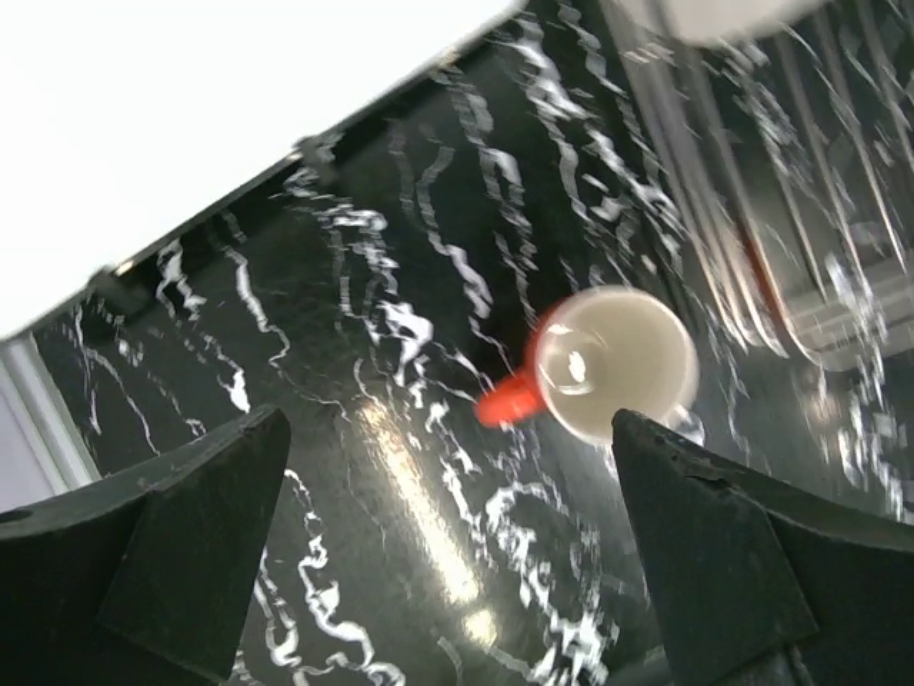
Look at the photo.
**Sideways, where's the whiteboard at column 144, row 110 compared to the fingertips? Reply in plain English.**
Compared with the fingertips, the whiteboard at column 144, row 110 sits off to the side by 175 mm to the left.

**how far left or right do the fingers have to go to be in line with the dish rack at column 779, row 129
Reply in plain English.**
To line the gripper up with the dish rack at column 779, row 129, it needs to move 228 mm to the right.

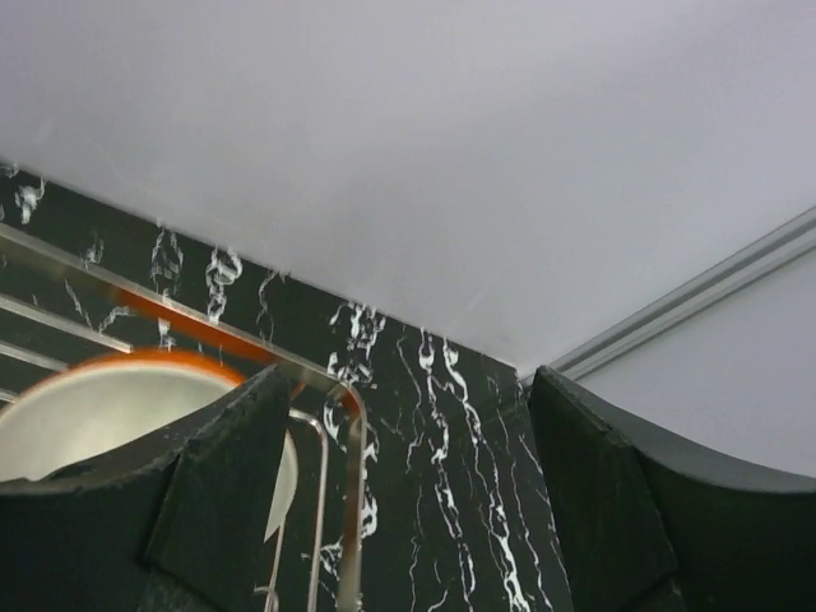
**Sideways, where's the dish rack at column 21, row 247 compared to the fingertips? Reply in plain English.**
Compared with the fingertips, the dish rack at column 21, row 247 sits off to the side by 240 mm to the left.

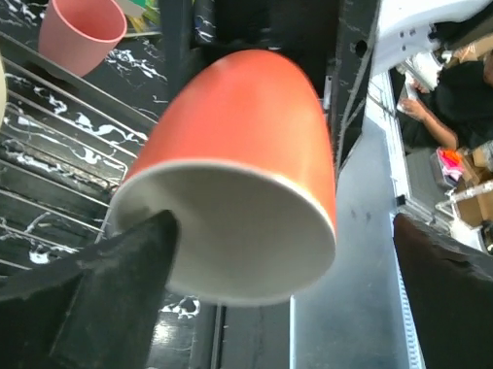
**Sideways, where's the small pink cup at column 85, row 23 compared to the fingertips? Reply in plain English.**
Compared with the fingertips, the small pink cup at column 85, row 23 sits off to the side by 253 mm to the left.

